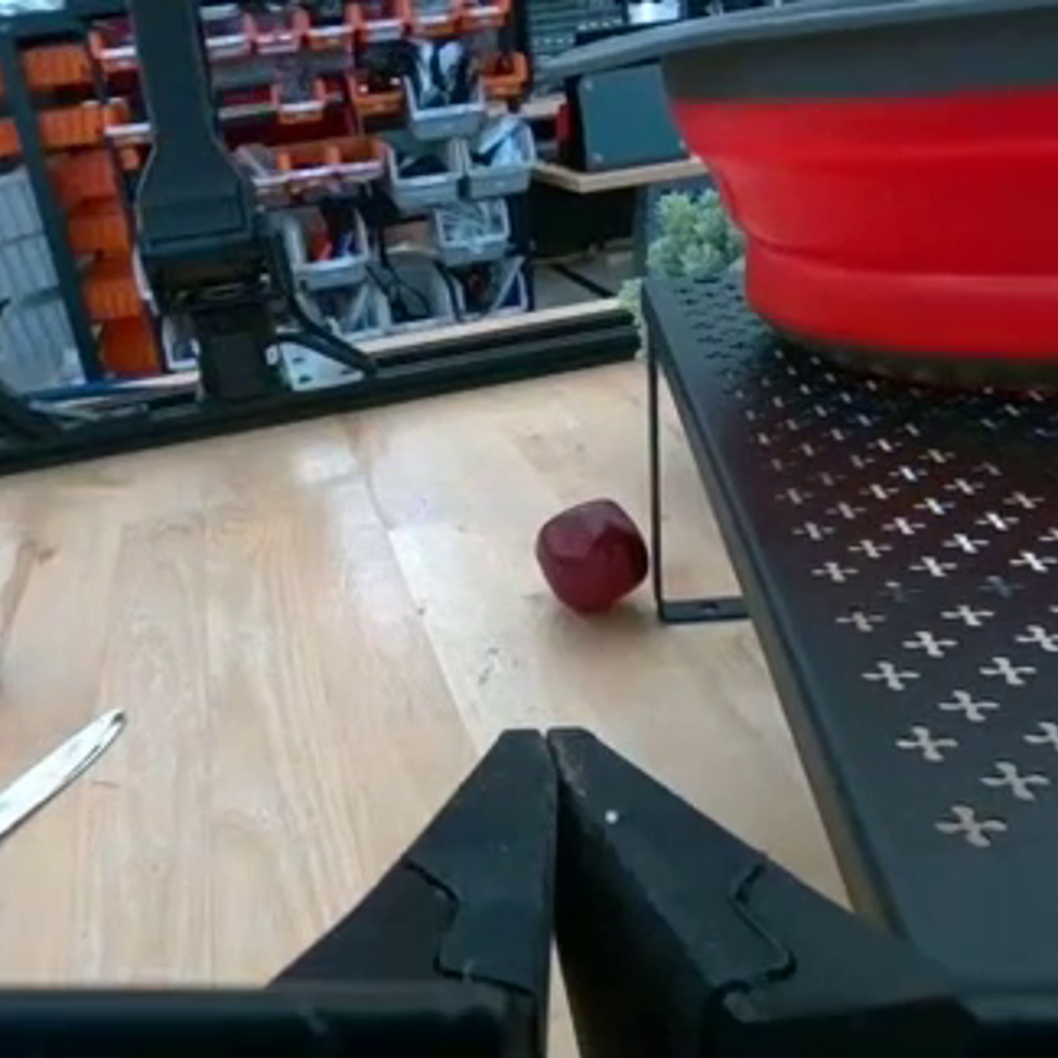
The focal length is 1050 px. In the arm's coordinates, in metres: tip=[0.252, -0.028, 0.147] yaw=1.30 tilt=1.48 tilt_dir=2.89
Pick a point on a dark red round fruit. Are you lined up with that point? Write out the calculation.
Dark red round fruit: at (594, 551)
Spot straight below the gripper: below the picture
Offset right in the picture ≈ 0.036 m
Offset up in the picture ≈ 0.301 m
Picture right, in the arm's axes = (cos(yaw), sin(yaw)) = (cos(1.30), sin(1.30)) = (0.267, 0.964)
Picture up, in the arm's axes = (-sin(yaw), cos(yaw)) = (-0.964, 0.267)
Move = offset right × picture right + offset up × picture up = 0.036 × (0.267, 0.964) + 0.301 × (-0.964, 0.267) = (-0.281, 0.115) m
New position = tip + move = (0.252, -0.028) + (-0.281, 0.115) = (-0.029, 0.087) m
Length of the move = √((-0.281)² + 0.115²) = 0.304 m
Lined up (within 0.02 m)? 0.304 ≥ 0.02, so no
